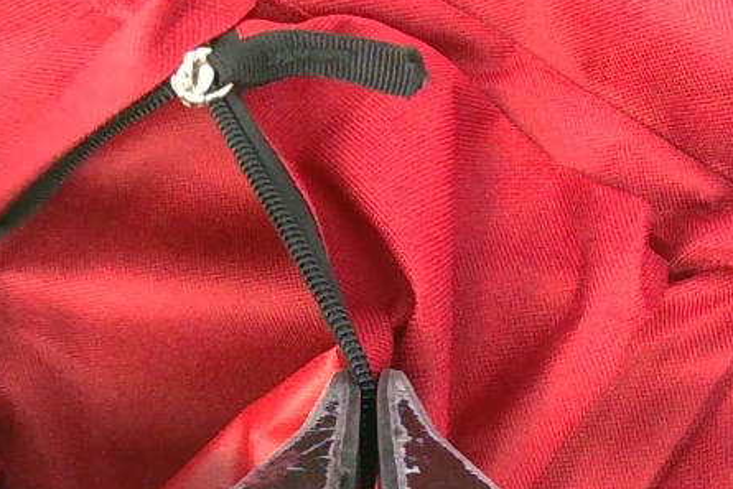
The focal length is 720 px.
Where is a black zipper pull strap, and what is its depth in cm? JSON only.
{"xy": [272, 56], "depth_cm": 15.3}
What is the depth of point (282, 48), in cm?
15.3
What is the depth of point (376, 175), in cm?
16.7
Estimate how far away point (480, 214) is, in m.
0.18
